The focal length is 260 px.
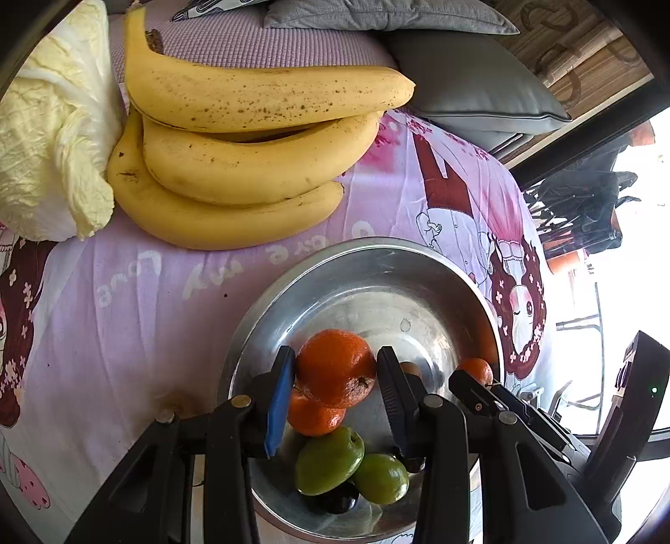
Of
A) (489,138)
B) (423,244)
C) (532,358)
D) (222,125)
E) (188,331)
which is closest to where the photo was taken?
(222,125)

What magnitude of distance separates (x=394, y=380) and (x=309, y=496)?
13.1 centimetres

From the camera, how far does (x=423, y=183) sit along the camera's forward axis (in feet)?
0.817

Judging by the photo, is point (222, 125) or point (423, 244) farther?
point (423, 244)

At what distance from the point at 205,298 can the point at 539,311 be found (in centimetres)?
40.8

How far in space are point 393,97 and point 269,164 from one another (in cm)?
9.0

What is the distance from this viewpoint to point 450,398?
0.199m

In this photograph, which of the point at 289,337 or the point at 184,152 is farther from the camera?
the point at 289,337

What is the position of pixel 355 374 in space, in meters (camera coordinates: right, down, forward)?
(0.010, 0.039, 0.111)

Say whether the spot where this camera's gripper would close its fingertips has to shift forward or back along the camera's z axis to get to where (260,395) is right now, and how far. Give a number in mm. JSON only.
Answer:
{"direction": "back", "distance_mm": 45}

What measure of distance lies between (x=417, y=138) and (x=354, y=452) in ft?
1.090

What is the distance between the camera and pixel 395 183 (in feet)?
0.766

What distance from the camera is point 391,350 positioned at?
11.4cm

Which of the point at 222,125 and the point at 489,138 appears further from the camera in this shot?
the point at 489,138

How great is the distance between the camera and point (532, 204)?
0.843 m

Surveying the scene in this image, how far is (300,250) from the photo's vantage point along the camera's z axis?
0.602 feet

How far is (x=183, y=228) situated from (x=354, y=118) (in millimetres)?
130

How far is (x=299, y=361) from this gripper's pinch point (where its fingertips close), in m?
0.021

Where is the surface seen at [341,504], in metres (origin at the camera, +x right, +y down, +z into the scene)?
(0.006, 0.151, 0.132)

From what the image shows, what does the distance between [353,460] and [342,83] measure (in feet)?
0.721

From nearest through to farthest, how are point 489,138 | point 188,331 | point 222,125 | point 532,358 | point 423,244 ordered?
point 222,125 → point 188,331 → point 423,244 → point 532,358 → point 489,138

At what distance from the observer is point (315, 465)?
128mm

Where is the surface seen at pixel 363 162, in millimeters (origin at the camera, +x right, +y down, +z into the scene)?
(28, -120, 226)

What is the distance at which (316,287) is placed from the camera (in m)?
0.162

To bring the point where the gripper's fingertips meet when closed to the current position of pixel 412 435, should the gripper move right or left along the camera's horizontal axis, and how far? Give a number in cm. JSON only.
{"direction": "right", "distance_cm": 2.4}

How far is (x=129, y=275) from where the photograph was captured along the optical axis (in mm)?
130

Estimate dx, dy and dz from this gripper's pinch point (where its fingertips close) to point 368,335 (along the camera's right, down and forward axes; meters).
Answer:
(0.026, 0.001, 0.057)
